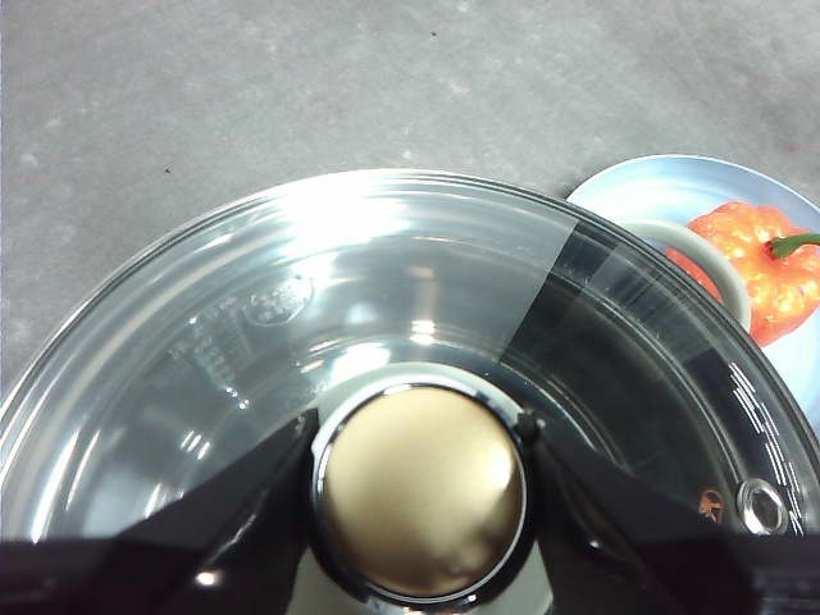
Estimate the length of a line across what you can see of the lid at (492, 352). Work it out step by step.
Physical span ≈ 22.1 cm
Endpoints: (39, 357), (757, 350)
Span in pixels = √((757 − 39)² + (357 − 350)²) = 718 px
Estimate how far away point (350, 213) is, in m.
0.213
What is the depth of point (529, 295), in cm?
21.6
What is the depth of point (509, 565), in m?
0.100
